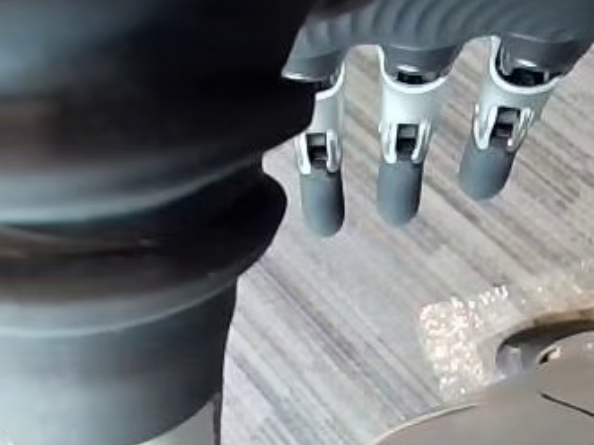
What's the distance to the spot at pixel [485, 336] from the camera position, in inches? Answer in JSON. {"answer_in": 21.5}
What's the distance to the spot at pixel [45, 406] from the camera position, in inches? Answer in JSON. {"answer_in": 2.6}
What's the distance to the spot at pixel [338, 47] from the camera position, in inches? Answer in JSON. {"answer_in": 3.3}
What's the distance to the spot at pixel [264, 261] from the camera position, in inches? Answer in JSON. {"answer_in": 26.1}
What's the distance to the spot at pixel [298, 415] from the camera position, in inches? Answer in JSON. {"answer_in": 24.7}
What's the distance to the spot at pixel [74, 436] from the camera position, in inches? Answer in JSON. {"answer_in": 2.7}
